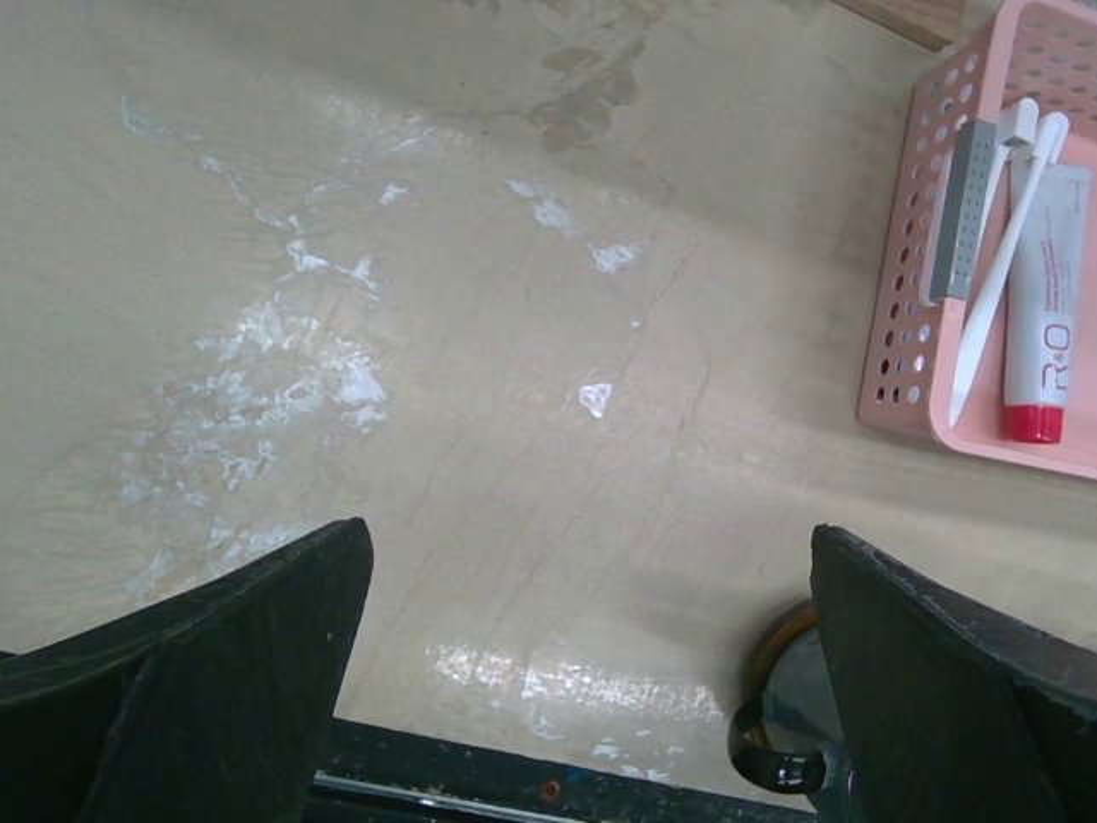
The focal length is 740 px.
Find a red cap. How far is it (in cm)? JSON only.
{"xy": [1031, 420], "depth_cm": 39.8}
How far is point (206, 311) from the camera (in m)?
0.322
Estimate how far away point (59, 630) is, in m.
0.312
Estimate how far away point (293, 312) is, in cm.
33.1
